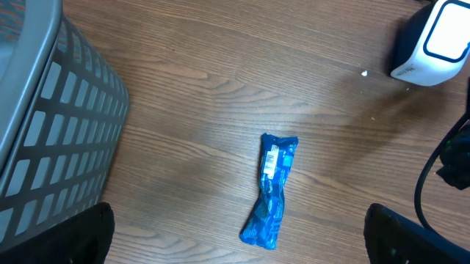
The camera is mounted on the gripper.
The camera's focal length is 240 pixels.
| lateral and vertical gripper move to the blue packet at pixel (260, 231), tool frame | right by 4 cm, down by 24 cm |
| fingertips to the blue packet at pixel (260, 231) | 32 cm |
